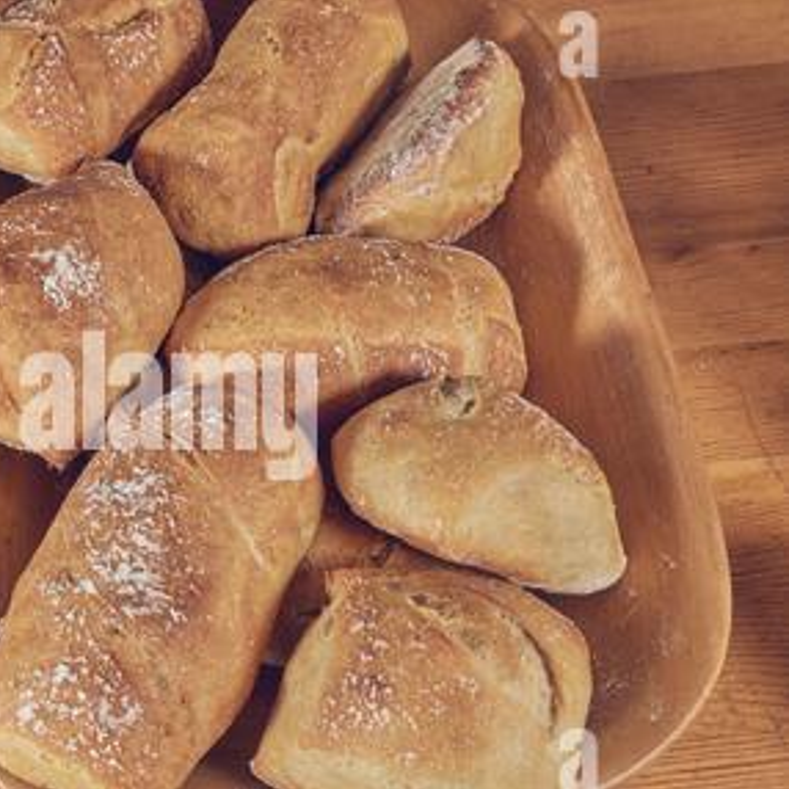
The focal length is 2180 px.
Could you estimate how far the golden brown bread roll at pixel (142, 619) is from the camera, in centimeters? 59.9 cm
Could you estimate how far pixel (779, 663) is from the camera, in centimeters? 67.4 cm
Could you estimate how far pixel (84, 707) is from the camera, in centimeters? 59.2 cm
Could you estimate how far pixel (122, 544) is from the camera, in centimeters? 61.0 cm
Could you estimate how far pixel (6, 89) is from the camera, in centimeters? 71.7 cm
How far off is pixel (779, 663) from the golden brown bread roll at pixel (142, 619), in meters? 0.210 m
